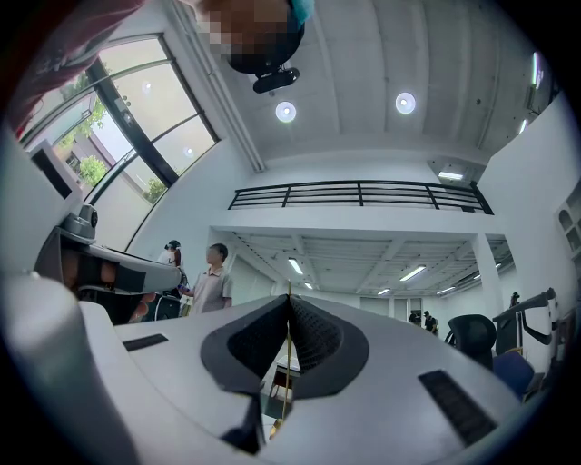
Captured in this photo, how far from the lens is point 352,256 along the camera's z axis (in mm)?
2997

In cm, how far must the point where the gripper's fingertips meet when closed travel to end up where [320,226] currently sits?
198.9

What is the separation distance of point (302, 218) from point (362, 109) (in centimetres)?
393.9

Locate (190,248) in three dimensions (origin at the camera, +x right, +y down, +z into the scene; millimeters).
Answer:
(-2017, 381, 2364)

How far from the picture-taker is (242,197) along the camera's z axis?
3367 millimetres

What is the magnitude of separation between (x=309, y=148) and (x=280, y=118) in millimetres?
1217

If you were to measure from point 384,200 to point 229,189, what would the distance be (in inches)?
140.19

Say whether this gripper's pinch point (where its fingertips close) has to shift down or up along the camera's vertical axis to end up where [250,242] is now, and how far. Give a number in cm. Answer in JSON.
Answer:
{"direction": "down", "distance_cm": 29.7}

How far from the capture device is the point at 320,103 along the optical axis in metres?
3.062

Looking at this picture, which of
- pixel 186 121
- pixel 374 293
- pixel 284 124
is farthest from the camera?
pixel 374 293

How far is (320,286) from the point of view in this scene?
577.3 centimetres

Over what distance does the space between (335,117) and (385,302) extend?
24.329 ft

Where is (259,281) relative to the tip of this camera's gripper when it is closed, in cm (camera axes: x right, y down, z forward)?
(-121.1, 196.9, 487.5)

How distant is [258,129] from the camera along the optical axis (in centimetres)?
399.8

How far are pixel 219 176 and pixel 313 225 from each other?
2574 mm

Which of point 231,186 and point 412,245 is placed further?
point 231,186

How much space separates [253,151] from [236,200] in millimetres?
1513

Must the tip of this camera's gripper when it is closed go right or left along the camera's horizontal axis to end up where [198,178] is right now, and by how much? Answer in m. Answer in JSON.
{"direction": "left", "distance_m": 1.930}

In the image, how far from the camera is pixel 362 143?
3.150 m

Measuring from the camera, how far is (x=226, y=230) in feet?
9.257

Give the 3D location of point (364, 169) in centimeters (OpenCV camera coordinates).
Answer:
(175.8, -143.6, 288.3)

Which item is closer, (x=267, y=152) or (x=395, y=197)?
(x=395, y=197)

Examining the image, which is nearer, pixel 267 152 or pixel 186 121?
pixel 186 121

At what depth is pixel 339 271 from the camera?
12.799 feet

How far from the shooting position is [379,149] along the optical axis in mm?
2844

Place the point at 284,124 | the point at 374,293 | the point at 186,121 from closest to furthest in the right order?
the point at 186,121 → the point at 284,124 → the point at 374,293

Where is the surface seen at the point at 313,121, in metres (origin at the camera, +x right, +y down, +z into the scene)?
(0.699, -3.326, 3.527)
